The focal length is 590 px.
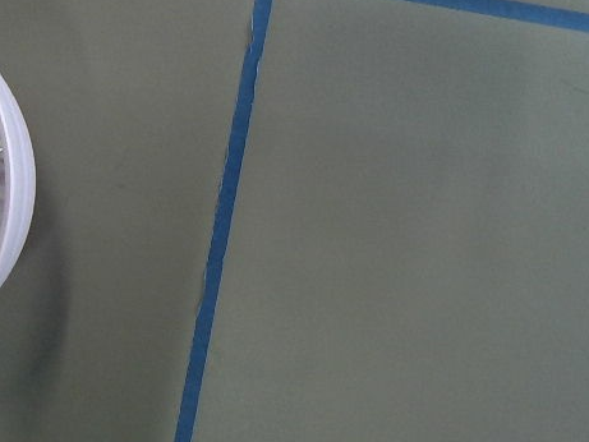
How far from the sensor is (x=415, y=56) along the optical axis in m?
0.340

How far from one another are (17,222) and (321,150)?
0.168m

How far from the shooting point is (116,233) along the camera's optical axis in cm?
34.5

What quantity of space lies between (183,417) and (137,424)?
2.8 cm

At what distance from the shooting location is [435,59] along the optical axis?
340 mm

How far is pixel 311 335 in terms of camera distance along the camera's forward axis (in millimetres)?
351

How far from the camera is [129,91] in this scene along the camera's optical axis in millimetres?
339

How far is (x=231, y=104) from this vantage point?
0.341 meters

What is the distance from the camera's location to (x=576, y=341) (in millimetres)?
352

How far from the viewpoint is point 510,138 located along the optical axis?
1.127 ft

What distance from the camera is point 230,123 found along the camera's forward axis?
0.342 m

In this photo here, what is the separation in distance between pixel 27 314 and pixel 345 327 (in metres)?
0.190

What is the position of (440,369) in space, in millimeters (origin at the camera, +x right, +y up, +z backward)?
(85, -87, -353)

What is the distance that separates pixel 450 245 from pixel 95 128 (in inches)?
8.60

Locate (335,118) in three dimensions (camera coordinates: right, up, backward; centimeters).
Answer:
(2.4, 6.0, -34.2)

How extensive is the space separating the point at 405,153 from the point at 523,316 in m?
0.116

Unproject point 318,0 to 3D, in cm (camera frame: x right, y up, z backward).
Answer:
(1.4, 12.7, -33.7)

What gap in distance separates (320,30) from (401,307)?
0.168 meters
